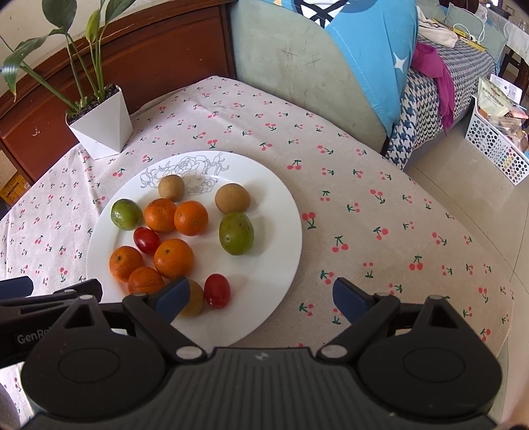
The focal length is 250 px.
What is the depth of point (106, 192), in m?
0.26
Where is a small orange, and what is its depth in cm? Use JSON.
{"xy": [158, 214], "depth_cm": 19.8}
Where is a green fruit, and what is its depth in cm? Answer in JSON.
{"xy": [235, 230], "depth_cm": 18.2}
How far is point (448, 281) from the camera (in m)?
0.17
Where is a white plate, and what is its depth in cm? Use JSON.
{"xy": [260, 277], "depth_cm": 18.1}
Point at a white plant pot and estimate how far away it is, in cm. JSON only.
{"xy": [103, 130], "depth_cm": 26.3}
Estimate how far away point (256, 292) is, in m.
0.17
